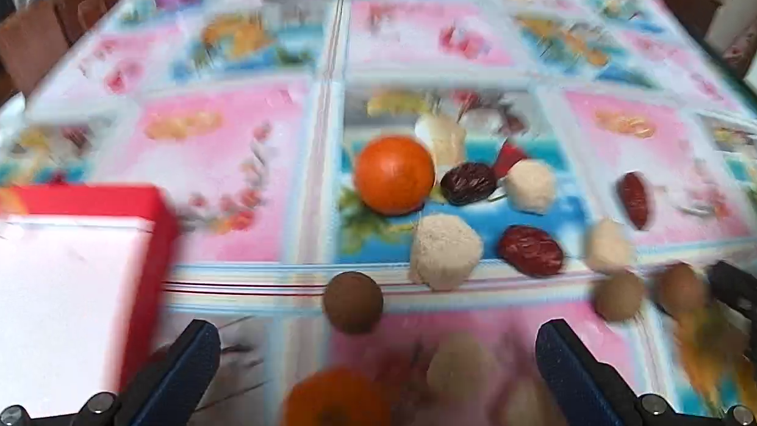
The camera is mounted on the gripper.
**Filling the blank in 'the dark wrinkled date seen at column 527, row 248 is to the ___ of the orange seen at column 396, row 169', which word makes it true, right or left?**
right

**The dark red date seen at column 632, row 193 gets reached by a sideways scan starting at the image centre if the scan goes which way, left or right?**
right

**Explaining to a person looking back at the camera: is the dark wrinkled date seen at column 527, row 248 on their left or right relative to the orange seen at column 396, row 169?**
left

